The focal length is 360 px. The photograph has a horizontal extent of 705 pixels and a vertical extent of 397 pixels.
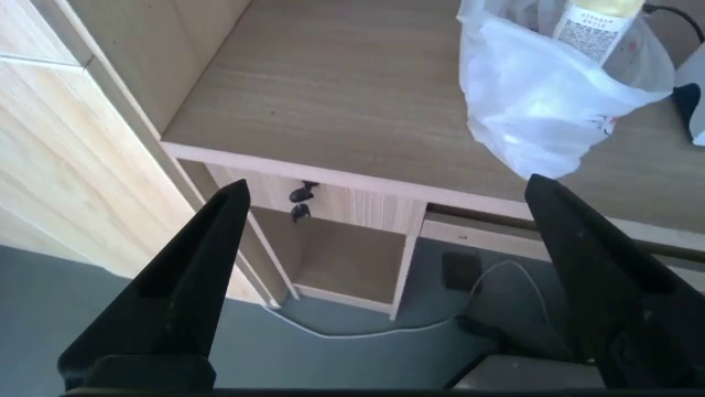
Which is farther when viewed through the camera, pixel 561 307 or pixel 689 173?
pixel 561 307

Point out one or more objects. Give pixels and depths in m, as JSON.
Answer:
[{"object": "bag", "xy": [540, 89], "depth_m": 0.328}, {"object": "drawer handle", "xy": [301, 207], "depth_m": 0.465}]

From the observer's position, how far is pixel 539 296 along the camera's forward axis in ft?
3.43

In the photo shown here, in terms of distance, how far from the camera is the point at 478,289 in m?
1.06

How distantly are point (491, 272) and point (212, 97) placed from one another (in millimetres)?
928

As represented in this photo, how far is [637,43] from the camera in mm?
449

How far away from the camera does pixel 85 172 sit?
50.5cm

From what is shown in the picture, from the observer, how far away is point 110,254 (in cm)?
86.3

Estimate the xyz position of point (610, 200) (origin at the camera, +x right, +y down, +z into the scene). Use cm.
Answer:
(27.1, -0.4, 37.8)

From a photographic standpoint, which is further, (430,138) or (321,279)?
(321,279)

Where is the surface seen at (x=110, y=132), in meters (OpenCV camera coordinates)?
(-0.276, -0.081, 0.406)

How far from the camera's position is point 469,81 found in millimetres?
386

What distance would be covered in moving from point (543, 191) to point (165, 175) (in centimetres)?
46.8

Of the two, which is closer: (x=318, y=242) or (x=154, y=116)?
(x=154, y=116)

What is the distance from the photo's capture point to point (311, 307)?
1.05 metres

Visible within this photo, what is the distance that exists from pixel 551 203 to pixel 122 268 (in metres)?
1.10

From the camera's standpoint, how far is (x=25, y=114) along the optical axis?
405 millimetres

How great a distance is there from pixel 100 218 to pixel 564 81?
0.75m
